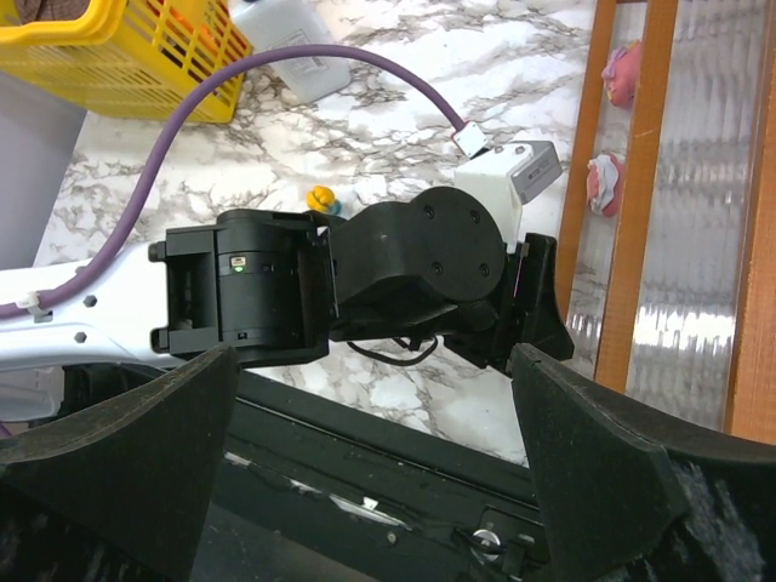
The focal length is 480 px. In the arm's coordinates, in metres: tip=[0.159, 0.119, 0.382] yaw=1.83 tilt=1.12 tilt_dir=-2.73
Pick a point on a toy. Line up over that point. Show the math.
Toy: pixel (621, 73)
Going straight down, the gripper lands at: (497, 387)
Error right in the image ≈ 0.140 m
Error up in the image ≈ 0.283 m
Image right, in the arm's axes = (cos(yaw), sin(yaw)) = (cos(1.83), sin(1.83)) = (-0.256, 0.967)
Image up, in the arm's axes = (-sin(yaw), cos(yaw)) = (-0.967, -0.256)
Move = error right × image right + error up × image up = 0.140 × (-0.256, 0.967) + 0.283 × (-0.967, -0.256) = (-0.310, 0.063) m
Target = tip + move = (0.159, 0.119) + (-0.310, 0.063) = (-0.151, 0.182) m
Length of the move = √((-0.310)² + 0.063²) = 0.316 m
Lined up to begin with (within 0.02 m)? 0.316 ≥ 0.02, so no
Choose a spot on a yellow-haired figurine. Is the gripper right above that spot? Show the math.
Yellow-haired figurine: pixel (321, 200)
Going straight down, the gripper lands at: (497, 387)
Error right in the image ≈ -0.180 m
Error up in the image ≈ 0.212 m
Image right, in the arm's axes = (cos(yaw), sin(yaw)) = (cos(1.83), sin(1.83)) = (-0.256, 0.967)
Image up, in the arm's axes = (-sin(yaw), cos(yaw)) = (-0.967, -0.256)
Move = error right × image right + error up × image up = -0.180 × (-0.256, 0.967) + 0.212 × (-0.967, -0.256) = (-0.159, -0.228) m
Target = tip + move = (0.159, 0.119) + (-0.159, -0.228) = (0.000, -0.109) m
Length of the move = √((-0.159)² + (-0.228)²) = 0.278 m
Lined up (within 0.02 m)? 0.278 ≥ 0.02, so no
